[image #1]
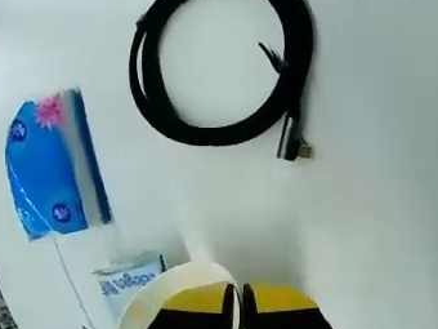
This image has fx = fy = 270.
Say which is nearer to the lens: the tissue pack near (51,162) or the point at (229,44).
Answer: the point at (229,44)
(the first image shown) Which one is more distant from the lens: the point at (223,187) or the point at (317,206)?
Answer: the point at (223,187)
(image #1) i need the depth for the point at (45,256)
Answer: 33.7 cm
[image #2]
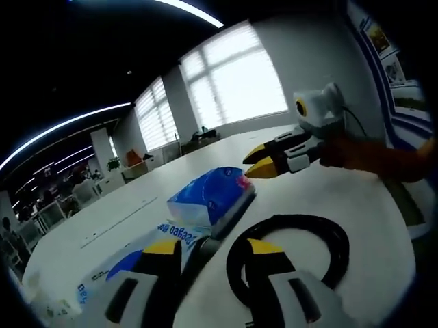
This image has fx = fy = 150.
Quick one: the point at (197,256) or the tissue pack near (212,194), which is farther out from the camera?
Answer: the tissue pack near (212,194)
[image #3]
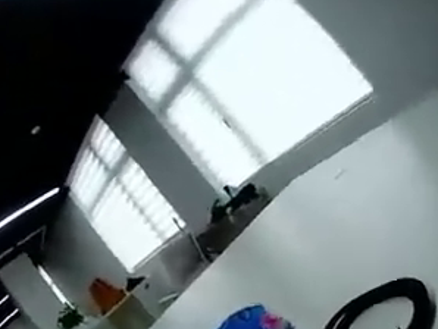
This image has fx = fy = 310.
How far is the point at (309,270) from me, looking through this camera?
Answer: 55.3 cm
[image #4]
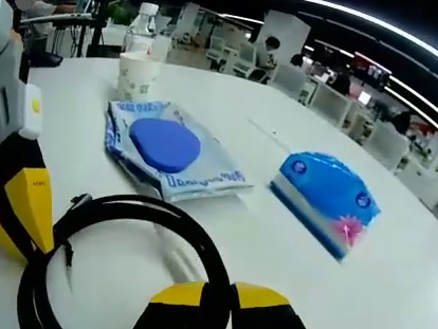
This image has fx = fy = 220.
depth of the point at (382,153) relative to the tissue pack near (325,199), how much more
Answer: 189.8 cm
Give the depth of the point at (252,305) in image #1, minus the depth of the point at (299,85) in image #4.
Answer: -278.6 cm
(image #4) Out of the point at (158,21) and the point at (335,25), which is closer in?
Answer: the point at (158,21)
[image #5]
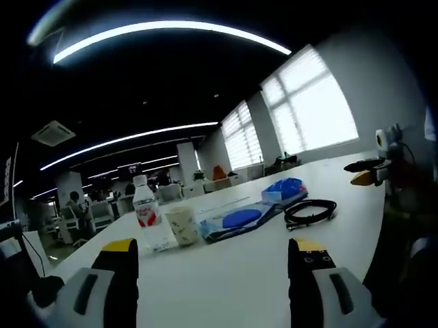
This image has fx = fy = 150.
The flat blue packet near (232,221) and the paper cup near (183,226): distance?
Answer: 13.0 cm
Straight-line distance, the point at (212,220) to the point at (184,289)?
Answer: 24.1 cm
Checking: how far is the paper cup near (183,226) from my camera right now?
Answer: 29.7 cm
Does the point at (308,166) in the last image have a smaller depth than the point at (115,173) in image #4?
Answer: no
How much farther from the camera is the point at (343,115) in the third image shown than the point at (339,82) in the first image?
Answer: 210.8 cm
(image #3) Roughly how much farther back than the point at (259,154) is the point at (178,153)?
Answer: 58.8 cm
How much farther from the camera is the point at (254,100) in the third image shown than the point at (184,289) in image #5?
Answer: 256.1 cm
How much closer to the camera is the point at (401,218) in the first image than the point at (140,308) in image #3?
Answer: 312.9 cm
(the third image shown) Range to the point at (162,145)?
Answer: 356.8 cm
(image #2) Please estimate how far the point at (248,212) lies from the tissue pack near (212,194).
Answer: 7.2 cm
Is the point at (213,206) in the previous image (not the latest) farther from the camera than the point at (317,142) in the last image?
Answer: no
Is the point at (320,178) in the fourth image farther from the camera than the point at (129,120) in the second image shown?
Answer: no
